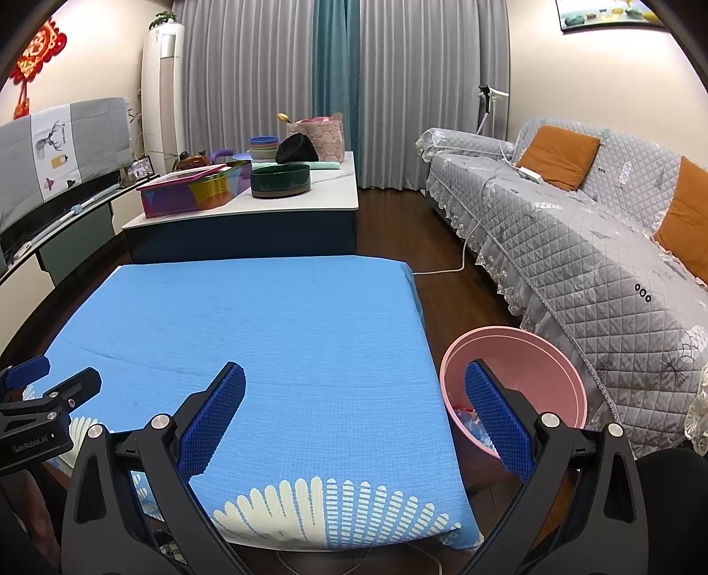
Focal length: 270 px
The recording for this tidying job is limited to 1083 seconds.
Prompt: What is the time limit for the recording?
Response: The recording is limited to 1083 seconds.

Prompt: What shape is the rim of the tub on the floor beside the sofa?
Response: The rim of the tub is round.

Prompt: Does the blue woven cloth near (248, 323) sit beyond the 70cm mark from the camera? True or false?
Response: false

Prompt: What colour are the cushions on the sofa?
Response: The cushions are orange-brown.

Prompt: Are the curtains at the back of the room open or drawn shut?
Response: The curtains are drawn shut.

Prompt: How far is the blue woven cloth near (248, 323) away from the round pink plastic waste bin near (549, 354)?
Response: around 49.2cm

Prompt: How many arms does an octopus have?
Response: An octopus has eight arms.

